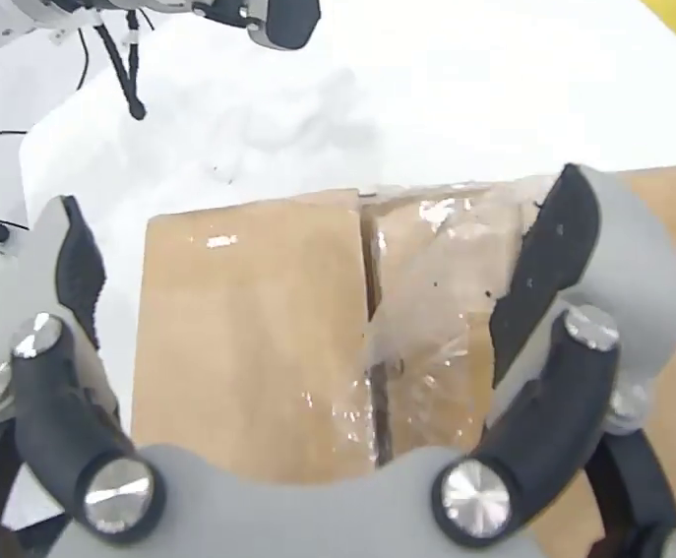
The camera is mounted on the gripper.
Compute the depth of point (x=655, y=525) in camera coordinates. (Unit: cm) about 7.5 cm
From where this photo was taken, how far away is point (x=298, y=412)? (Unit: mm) about 195 mm
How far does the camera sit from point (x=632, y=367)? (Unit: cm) about 8.4 cm
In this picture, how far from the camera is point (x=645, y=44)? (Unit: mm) about 303 mm
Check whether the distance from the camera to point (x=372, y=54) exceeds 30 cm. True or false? true
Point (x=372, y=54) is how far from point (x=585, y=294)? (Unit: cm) about 34.8 cm
